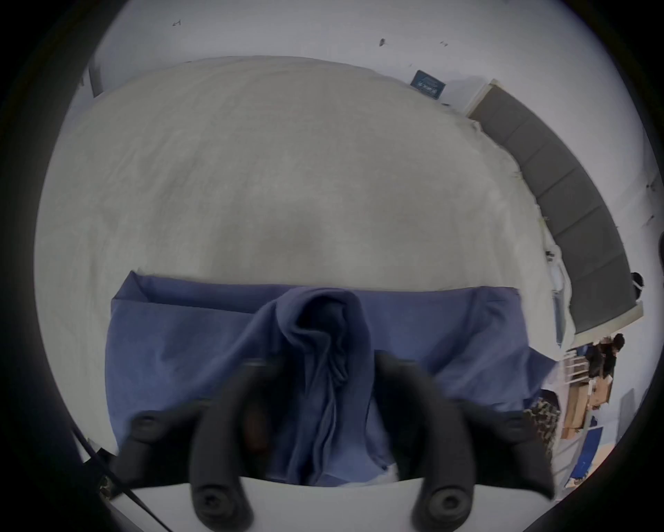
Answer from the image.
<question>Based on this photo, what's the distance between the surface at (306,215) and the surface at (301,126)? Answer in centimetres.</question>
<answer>I get 15.5 cm.</answer>
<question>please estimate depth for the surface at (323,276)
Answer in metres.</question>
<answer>It's 0.158 m away.</answer>
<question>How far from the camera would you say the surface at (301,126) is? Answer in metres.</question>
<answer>Estimated at 0.222 m.</answer>
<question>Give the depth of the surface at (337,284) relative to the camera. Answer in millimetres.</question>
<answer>Estimated at 160 mm.</answer>
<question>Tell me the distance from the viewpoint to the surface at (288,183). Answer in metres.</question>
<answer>0.181 m.</answer>
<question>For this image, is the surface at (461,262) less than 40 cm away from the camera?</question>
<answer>yes</answer>
